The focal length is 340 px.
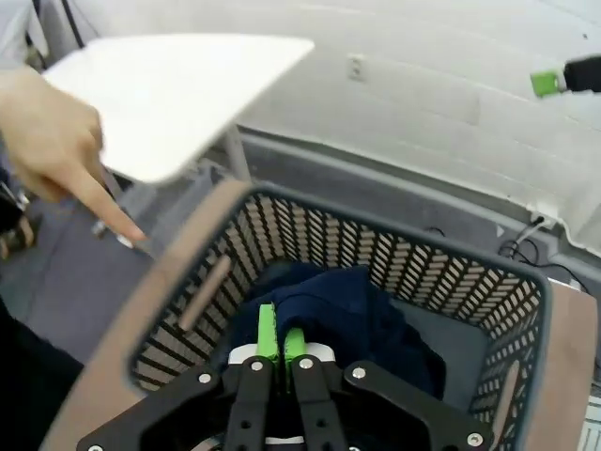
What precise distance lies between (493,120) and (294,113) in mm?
984

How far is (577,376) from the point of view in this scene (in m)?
0.280

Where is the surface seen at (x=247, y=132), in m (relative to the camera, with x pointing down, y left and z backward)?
(-0.569, 0.318, -1.985)

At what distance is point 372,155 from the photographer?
5.463 feet

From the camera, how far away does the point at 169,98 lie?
713mm

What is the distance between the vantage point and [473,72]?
1063 mm

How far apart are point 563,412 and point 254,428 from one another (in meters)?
0.397

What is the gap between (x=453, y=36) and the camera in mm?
995

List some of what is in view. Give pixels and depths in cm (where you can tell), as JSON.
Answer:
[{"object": "dark navy garment", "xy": [357, 315]}, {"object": "basket", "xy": [442, 283], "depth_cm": 30.6}]

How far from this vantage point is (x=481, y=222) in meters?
1.470

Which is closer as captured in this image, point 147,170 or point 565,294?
point 565,294

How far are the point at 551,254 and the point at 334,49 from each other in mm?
1373

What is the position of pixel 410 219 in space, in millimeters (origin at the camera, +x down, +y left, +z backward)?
(-38, -512, -1525)

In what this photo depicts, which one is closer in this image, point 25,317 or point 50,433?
point 50,433

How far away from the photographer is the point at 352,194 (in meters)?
1.649

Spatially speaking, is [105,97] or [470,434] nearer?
[470,434]

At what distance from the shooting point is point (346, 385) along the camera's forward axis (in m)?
0.096

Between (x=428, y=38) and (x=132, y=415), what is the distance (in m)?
1.334
